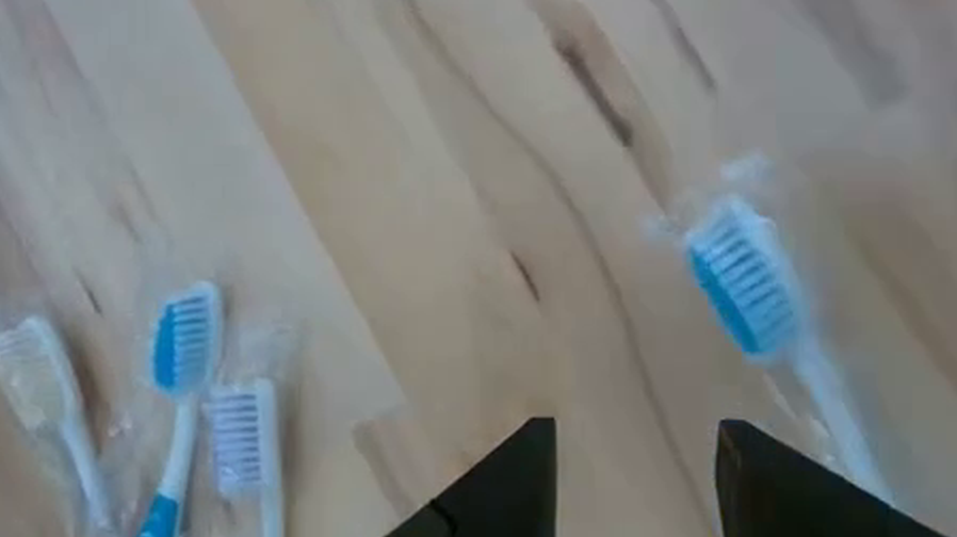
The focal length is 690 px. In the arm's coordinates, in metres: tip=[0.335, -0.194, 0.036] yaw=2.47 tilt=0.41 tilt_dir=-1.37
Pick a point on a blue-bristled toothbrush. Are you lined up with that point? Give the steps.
Blue-bristled toothbrush: at (749, 280)
Going straight down, the gripper lands at: (685, 393)
Error right in the picture ≈ 0.014 m
Error up in the picture ≈ 0.025 m
Picture right, in the arm's axes = (cos(yaw), sin(yaw)) = (cos(2.47), sin(2.47)) = (-0.783, 0.622)
Picture up, in the arm's axes = (-sin(yaw), cos(yaw)) = (-0.622, -0.783)
Move = error right * picture right + error up * picture up = 0.014 * (-0.783, 0.622) + 0.025 * (-0.622, -0.783) = (-0.027, -0.011) m
Goal = tip + move = (0.335, -0.194) + (-0.027, -0.011) = (0.308, -0.205) m
Length of the move = sqrt((-0.027)^2 + (-0.011)^2) = 0.029 m
Lined up (within 0.02 m)? 0.029 >= 0.02, so no
